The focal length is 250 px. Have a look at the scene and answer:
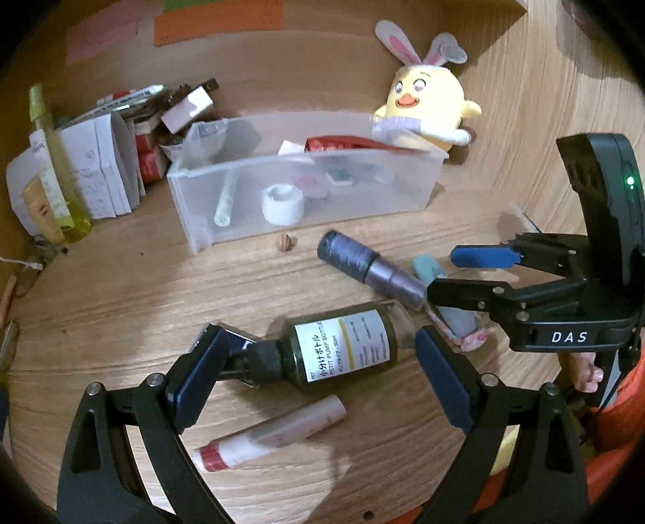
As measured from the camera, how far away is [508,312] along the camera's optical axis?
0.326 ft

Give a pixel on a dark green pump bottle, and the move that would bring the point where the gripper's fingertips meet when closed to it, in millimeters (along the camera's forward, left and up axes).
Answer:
[343,347], offset (-20, -10, -5)

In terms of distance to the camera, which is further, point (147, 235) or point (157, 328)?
point (147, 235)

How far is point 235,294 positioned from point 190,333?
44 mm

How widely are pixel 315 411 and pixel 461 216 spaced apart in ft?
0.897

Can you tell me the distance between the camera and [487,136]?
12.89 inches

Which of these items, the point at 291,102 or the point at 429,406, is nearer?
the point at 429,406

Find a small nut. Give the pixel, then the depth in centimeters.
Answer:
(286,243), 20.8 centimeters

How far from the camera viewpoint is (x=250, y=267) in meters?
0.194

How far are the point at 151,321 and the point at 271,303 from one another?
0.094 metres

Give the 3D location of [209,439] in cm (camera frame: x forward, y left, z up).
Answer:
(10.0, 6.3, -9.9)

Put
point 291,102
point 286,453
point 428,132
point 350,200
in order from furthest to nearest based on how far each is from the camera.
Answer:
point 291,102, point 428,132, point 350,200, point 286,453

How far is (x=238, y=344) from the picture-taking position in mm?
139

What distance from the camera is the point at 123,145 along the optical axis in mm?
196

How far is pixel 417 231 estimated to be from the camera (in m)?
0.241

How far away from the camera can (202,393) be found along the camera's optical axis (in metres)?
0.074

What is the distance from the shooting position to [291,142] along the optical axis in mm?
290

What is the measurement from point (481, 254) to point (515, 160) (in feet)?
0.900

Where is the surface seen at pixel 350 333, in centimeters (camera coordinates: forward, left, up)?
(11.4, -1.4, -3.5)
